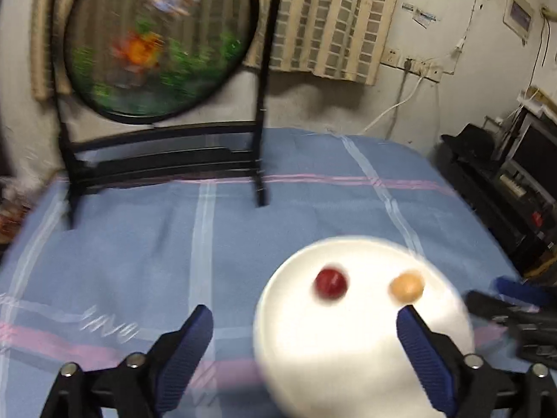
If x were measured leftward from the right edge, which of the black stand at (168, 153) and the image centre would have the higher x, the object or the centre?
the object
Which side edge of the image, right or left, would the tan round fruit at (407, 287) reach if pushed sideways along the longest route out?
left
